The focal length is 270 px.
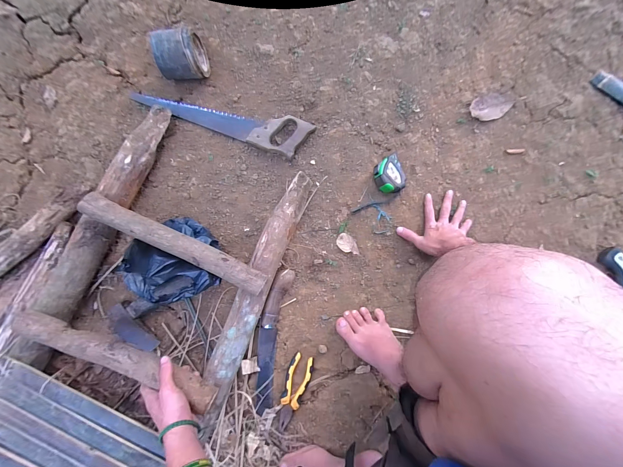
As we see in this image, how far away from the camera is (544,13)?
688 millimetres

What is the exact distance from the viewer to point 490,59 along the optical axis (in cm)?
68.3

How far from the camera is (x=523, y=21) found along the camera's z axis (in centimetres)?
69.1

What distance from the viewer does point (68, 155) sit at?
0.617 meters

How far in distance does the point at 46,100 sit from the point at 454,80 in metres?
0.980

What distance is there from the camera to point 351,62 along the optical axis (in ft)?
2.138

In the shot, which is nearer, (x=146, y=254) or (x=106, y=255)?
(x=146, y=254)

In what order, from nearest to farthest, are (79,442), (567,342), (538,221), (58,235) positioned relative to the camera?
(567,342), (79,442), (58,235), (538,221)

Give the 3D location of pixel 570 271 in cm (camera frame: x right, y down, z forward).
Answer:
(12.8, 1.9, 13.4)

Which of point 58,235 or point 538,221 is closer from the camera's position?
point 58,235

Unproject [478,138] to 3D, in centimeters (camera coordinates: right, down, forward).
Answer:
(40.7, -23.1, 66.1)

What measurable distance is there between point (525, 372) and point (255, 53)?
75.1cm

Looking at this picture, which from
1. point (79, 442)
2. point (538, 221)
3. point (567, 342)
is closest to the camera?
point (567, 342)

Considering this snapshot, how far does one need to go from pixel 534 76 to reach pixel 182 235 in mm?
892

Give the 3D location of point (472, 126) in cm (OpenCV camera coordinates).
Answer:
(39.5, -26.2, 66.3)

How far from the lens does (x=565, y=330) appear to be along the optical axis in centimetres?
11.8

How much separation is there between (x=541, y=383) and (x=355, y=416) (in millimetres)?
570

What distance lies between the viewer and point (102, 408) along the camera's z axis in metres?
0.504

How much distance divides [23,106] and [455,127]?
102.7cm

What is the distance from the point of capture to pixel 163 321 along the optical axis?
1.961 ft

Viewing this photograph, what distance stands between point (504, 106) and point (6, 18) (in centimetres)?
122.1

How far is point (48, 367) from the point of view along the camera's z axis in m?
0.560
